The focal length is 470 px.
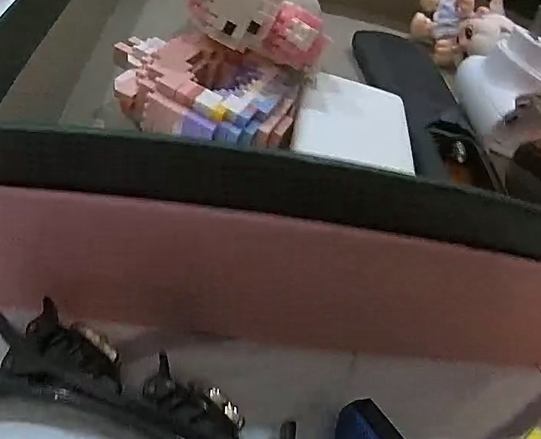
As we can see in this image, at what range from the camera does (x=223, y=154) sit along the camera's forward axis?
0.258ft

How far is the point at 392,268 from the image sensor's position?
0.318 feet

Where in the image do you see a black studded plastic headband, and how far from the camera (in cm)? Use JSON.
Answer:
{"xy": [170, 408], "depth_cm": 9.3}

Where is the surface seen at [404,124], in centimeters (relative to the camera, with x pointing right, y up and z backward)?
(4.7, 3.3, -15.7)

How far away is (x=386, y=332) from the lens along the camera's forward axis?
4.56 inches

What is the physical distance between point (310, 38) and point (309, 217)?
0.081m

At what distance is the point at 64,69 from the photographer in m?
0.149

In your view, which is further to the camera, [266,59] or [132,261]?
[266,59]

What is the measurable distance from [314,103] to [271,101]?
0.015 m

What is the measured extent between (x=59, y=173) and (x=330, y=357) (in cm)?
8.2

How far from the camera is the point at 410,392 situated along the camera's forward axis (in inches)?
4.72

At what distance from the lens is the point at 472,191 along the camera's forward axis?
8.5 cm

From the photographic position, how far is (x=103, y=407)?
9.0 cm

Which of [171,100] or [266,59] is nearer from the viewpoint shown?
[171,100]

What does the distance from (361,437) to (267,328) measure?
3.5 centimetres

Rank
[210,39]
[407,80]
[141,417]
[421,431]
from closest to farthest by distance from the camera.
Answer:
[141,417] → [421,431] → [210,39] → [407,80]

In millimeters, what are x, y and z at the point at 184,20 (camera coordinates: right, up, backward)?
(-39, 104, -226)

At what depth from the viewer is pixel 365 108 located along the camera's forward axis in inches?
6.11
